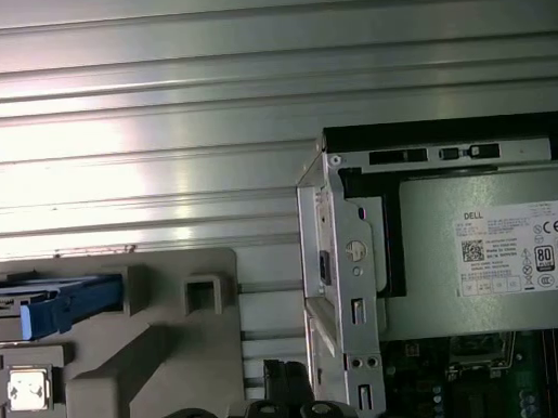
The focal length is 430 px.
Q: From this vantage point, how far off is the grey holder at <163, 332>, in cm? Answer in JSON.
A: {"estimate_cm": 35.1}
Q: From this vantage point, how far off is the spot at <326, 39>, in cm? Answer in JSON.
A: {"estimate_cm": 37.9}
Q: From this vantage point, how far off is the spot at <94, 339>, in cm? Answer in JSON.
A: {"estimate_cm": 34.9}
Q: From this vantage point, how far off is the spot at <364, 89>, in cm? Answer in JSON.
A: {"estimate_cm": 37.7}
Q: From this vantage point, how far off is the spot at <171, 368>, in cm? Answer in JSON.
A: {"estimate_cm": 35.2}
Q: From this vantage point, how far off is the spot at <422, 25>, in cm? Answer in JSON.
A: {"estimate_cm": 38.3}
